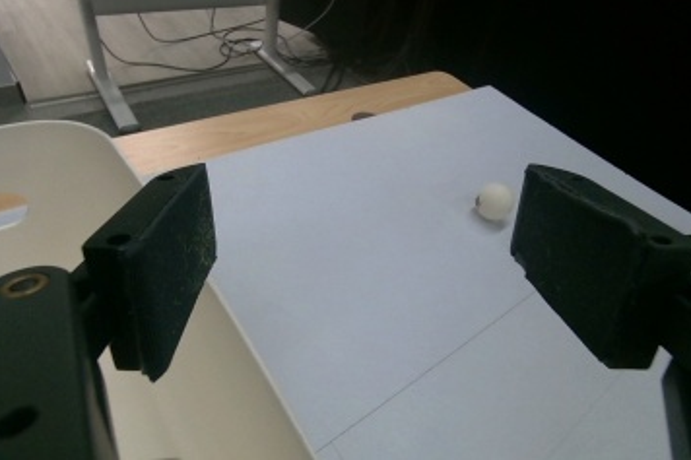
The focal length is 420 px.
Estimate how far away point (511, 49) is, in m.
1.427
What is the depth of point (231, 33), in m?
2.279
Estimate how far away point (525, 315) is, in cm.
37.4
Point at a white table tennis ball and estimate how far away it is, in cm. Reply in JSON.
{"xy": [495, 198], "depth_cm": 43.3}
